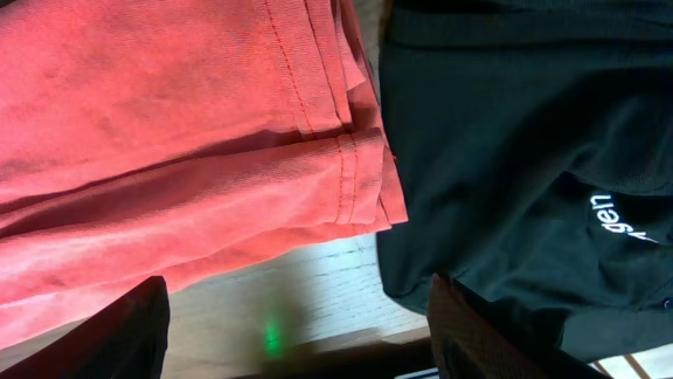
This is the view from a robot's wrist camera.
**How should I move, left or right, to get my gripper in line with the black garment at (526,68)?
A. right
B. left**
A

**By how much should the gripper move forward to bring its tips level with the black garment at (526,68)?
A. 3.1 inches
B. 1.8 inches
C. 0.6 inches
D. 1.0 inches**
A

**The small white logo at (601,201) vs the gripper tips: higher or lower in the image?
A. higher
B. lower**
A

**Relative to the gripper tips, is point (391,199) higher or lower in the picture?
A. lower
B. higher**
B

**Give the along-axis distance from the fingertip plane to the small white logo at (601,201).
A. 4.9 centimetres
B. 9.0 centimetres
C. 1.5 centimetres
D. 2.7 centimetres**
B

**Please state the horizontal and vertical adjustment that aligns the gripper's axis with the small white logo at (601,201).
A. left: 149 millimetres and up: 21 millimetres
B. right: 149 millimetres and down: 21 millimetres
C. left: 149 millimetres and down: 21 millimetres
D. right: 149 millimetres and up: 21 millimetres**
B

